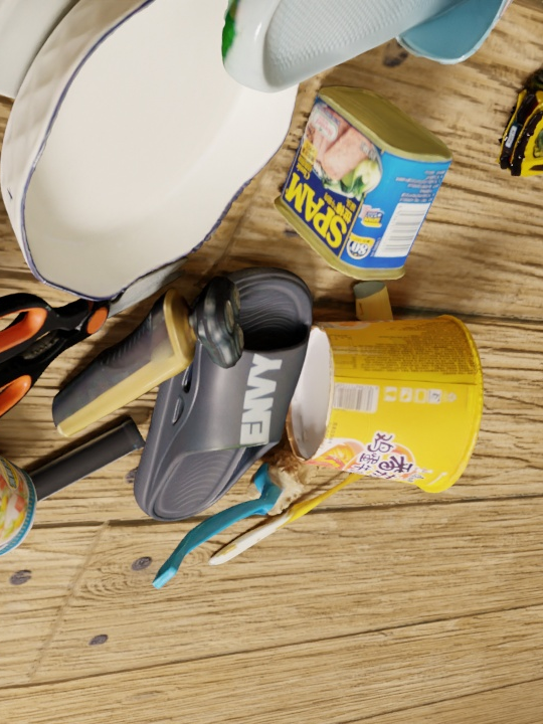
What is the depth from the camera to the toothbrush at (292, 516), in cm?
89.8
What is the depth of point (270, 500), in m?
0.708
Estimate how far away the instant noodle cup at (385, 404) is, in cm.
70.9
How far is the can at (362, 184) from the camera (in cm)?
57.5
